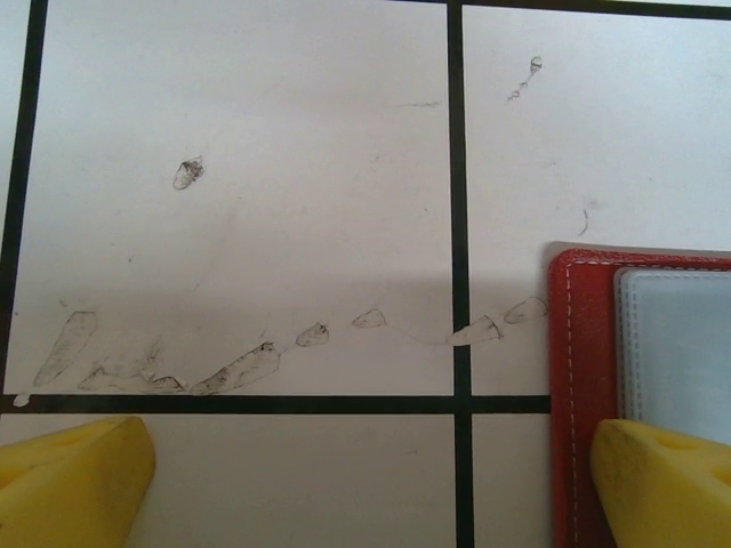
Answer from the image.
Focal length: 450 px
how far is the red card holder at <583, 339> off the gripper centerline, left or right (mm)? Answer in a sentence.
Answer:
The left/right displacement of the red card holder at <583, 339> relative to the tool tip is 47 millimeters right.
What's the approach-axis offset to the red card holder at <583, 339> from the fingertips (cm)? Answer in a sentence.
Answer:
Ignoring sideways offset, the red card holder at <583, 339> is ahead of the fingertips along the tool axis by 1.3 centimeters.
